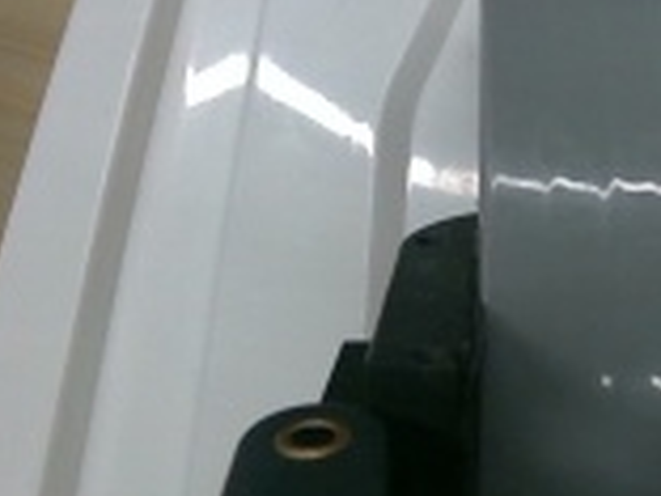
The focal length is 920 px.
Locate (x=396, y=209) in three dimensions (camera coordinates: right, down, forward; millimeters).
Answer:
(10, -6, 135)

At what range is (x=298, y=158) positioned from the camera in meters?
0.147

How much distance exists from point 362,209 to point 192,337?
0.097 feet

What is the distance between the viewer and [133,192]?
0.152 m

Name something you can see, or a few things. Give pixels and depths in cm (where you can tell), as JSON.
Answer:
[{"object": "grey handle strap", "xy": [599, 248]}, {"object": "white lid", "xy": [252, 248], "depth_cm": 13.9}]

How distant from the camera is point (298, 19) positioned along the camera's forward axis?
6.52 inches

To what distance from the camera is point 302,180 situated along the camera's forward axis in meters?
0.144

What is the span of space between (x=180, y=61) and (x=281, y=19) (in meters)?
0.019

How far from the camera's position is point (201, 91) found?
0.164 meters

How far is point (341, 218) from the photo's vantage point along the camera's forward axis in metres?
0.137

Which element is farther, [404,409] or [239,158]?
[239,158]

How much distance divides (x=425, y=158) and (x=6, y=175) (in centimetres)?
20.2

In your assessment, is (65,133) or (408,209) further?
(65,133)

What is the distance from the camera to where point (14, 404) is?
5.02 inches

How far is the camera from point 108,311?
13.8 cm

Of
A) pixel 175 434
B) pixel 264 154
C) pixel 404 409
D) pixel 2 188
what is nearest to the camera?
pixel 404 409

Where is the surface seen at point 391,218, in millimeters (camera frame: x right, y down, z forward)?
(9, -4, 134)
